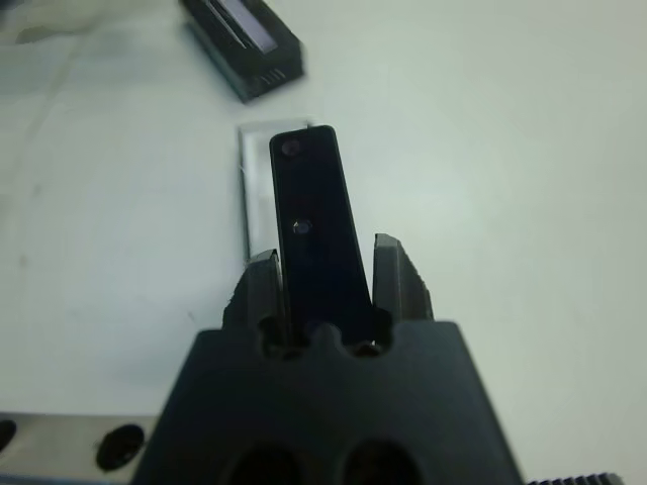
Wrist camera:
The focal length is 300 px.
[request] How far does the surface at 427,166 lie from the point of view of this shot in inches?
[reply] 8.4 inches.
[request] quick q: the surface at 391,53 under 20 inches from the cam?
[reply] Yes.
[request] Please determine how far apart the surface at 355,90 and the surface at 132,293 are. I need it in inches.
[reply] 8.3 inches.
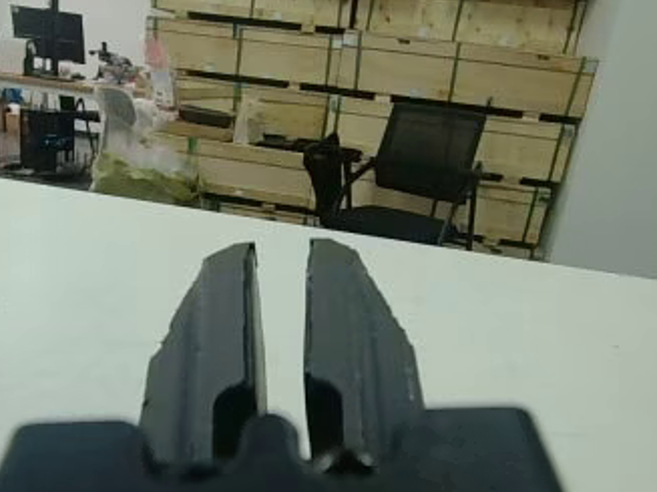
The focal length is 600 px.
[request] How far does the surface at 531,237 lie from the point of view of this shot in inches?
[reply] 105.6 inches.
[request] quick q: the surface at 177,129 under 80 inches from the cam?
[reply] No.
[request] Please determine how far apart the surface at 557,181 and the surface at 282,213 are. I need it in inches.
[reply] 46.8 inches.
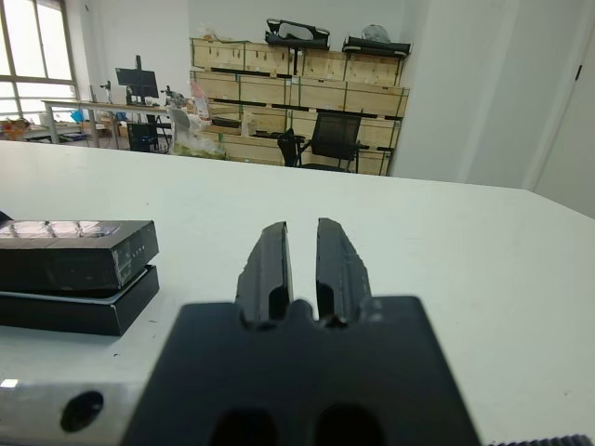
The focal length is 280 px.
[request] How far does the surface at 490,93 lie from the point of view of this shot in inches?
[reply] 81.8 inches.
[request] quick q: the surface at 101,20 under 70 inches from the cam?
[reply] No.
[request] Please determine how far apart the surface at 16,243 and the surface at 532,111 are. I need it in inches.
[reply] 111.7 inches.
